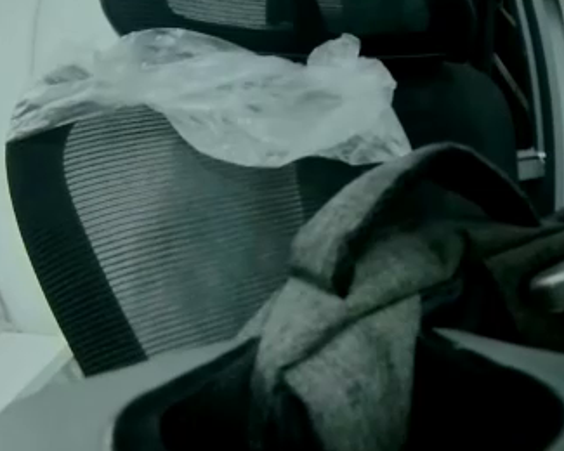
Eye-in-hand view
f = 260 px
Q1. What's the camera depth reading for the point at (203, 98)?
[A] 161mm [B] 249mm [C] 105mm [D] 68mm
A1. [A] 161mm

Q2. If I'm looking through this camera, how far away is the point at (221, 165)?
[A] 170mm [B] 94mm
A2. [A] 170mm

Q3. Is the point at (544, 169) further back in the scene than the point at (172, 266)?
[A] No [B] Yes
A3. [B] Yes

